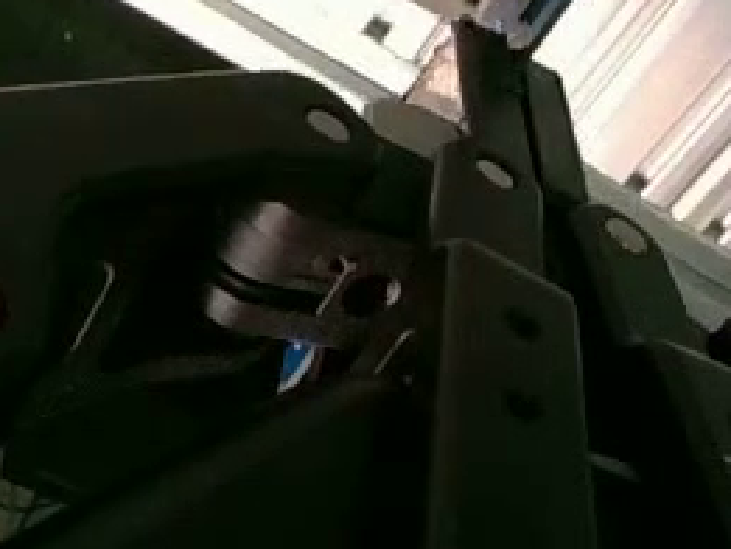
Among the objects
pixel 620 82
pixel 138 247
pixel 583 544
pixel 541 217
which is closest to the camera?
pixel 583 544

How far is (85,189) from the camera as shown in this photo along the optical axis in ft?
0.296

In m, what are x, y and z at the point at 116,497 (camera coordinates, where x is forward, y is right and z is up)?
(0.074, -0.016, -0.014)

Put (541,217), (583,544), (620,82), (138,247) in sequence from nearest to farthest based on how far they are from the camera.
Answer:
(583,544) < (138,247) < (541,217) < (620,82)

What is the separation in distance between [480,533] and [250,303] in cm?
4.5

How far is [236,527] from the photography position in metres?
0.075

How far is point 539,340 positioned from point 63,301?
40 mm

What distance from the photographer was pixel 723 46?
0.391 metres

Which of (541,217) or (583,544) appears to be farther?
(541,217)

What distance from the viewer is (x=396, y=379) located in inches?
3.75

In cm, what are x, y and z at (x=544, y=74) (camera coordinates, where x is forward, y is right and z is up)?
(15.7, 2.6, 2.9)

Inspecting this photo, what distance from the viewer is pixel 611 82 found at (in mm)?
404

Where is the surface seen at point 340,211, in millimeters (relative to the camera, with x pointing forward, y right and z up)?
(114, -3, 7)

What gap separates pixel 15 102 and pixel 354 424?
4.0 cm

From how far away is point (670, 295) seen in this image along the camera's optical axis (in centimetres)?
12.3

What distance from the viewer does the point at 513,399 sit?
3.49 inches

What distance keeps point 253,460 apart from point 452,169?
0.051 m

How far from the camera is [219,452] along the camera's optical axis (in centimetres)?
8.0

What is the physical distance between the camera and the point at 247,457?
3.15 inches

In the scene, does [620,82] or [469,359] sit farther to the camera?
[620,82]

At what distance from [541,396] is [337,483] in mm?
19

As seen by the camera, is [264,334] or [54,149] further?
[264,334]

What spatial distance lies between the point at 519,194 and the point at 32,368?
2.55 inches
